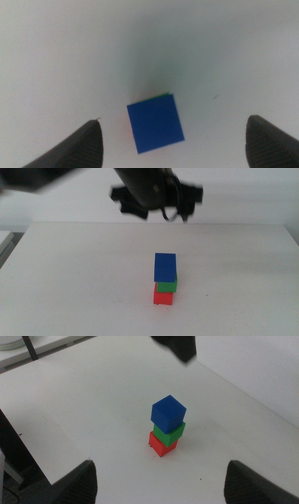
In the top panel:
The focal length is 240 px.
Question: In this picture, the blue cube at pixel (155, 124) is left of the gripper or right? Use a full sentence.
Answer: To grasp the blue cube at pixel (155, 124), the jaws have to slide left.

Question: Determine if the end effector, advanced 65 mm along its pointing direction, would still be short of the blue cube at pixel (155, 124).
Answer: yep

